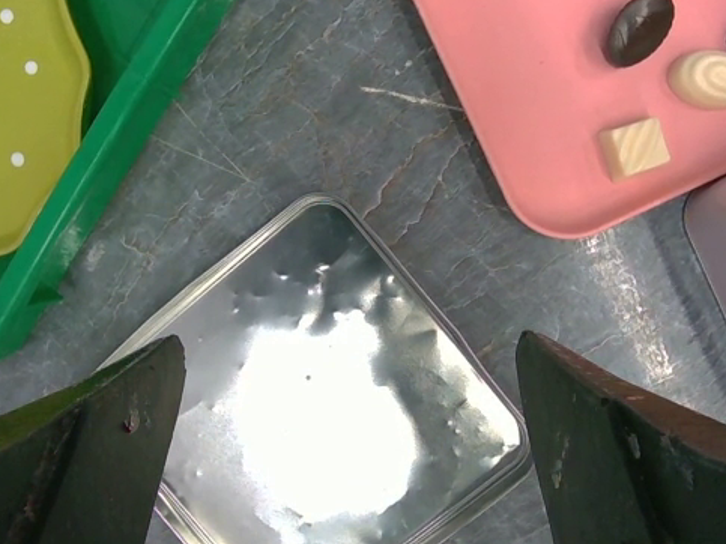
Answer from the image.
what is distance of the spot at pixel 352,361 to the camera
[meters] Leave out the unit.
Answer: 0.313
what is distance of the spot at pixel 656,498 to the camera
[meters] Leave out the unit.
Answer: 0.081
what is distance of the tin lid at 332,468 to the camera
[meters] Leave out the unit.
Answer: 0.318
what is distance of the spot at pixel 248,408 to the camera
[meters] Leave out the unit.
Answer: 0.318
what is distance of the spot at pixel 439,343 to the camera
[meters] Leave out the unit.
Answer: 0.310
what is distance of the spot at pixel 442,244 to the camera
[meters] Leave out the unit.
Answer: 0.307
